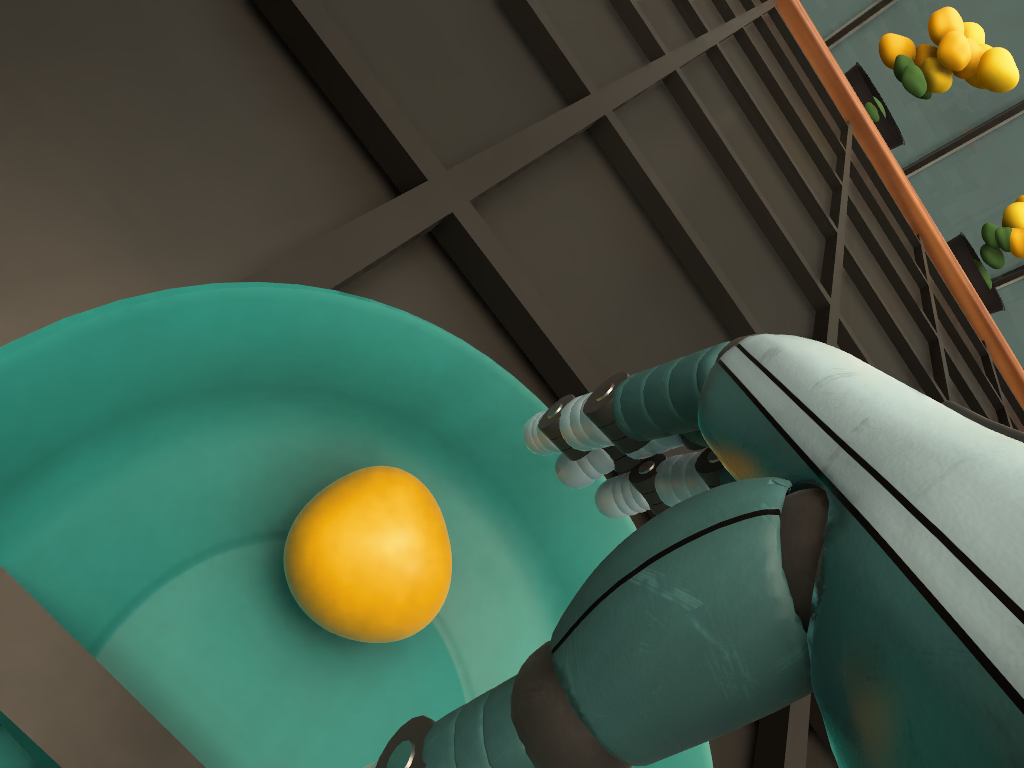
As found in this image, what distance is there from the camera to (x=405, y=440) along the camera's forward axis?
0.215m

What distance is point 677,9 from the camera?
0.800 metres

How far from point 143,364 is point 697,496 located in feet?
0.396

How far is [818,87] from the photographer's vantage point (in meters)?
1.348

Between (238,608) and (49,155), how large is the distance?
14.0 centimetres

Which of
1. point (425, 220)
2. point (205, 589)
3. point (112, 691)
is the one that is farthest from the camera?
point (425, 220)

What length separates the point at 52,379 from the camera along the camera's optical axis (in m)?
0.128

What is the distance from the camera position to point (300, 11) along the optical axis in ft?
0.896

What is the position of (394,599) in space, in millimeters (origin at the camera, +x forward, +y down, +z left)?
(167, 53, 29)

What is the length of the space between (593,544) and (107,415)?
0.147 meters

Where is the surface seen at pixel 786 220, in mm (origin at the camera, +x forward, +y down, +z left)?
(778, -186, -311)

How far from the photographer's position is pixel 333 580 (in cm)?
16.5

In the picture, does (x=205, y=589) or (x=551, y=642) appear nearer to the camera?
(x=551, y=642)

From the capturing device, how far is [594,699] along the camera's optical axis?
82mm

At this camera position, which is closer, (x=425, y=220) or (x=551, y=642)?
(x=551, y=642)

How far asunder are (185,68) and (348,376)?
0.464 feet

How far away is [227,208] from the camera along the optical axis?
0.234 m

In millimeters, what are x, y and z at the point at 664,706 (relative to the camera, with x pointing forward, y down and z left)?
(78, 37, -17)

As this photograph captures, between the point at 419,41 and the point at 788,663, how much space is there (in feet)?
1.225

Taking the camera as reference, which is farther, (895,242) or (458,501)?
(895,242)

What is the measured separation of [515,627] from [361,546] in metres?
0.082

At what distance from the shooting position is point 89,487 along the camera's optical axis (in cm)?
15.1

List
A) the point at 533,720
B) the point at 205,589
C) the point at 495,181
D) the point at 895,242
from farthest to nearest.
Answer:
the point at 895,242 > the point at 495,181 > the point at 205,589 > the point at 533,720
